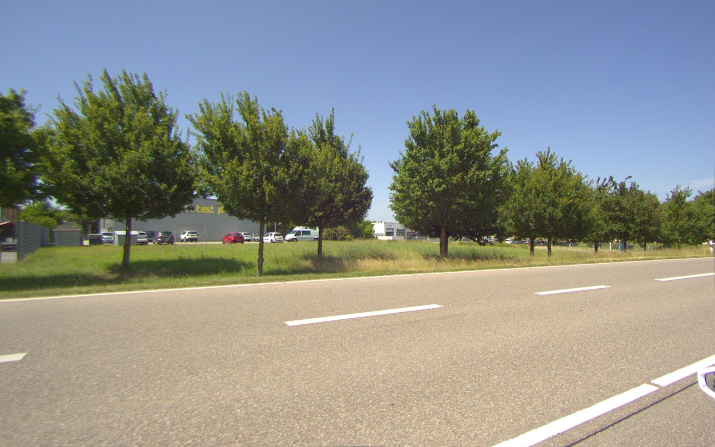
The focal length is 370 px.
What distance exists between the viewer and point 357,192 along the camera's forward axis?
20.1 metres

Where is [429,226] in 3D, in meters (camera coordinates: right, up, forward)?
(4.71, -0.01, 25.00)

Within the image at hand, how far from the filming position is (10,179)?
33.1 ft

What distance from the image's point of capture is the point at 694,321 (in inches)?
236

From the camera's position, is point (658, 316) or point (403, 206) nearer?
point (658, 316)

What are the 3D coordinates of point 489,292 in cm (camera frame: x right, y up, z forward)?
(290, -143, 824)

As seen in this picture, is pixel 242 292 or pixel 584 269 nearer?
pixel 242 292

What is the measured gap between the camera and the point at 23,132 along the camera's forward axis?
10.6 metres

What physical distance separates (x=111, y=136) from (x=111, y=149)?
0.49 m

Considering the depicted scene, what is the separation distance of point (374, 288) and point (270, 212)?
264 inches

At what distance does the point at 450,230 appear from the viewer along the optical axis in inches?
940

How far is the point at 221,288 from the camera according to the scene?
26.4 feet

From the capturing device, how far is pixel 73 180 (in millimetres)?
13971

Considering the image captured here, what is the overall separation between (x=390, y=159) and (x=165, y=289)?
1519 cm

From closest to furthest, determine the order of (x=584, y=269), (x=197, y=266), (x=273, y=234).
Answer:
(x=584, y=269) < (x=197, y=266) < (x=273, y=234)

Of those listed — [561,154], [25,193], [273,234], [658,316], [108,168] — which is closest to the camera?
[658,316]

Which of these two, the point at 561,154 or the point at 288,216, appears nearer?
the point at 288,216

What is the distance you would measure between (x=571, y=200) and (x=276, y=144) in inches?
754

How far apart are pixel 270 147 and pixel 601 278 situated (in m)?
11.6

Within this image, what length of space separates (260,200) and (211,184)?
1846 mm

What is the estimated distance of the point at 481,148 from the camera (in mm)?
17808

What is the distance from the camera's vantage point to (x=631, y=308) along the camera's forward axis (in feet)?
22.9

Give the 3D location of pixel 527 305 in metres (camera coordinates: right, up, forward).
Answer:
(3.16, -1.44, 6.92)
